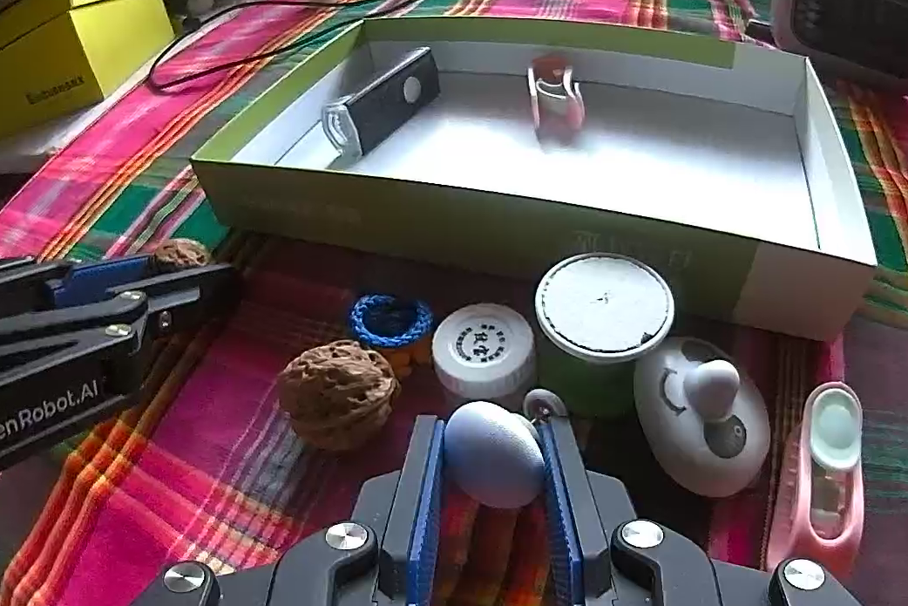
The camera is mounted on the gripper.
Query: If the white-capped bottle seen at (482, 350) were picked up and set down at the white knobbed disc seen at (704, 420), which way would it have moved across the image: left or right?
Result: right
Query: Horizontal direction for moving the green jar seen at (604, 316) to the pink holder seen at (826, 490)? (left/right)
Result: right
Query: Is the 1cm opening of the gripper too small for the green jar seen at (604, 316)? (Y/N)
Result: Y
